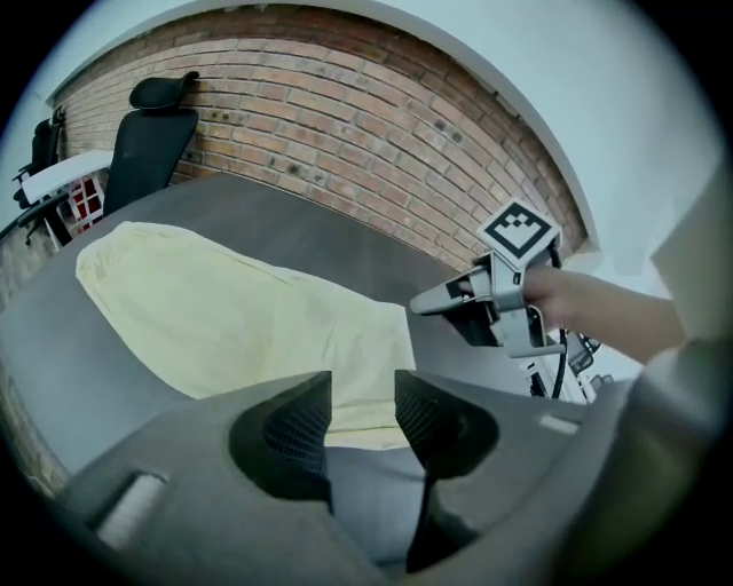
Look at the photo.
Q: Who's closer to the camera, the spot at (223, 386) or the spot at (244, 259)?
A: The spot at (223, 386) is nearer.
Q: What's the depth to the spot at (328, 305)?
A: Looks like 0.282 m.
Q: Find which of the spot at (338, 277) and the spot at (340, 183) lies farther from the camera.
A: That would be the spot at (340, 183).
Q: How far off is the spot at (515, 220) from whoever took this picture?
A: Its depth is about 0.134 m.
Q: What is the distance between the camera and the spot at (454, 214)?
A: Somewhere near 0.615 m.
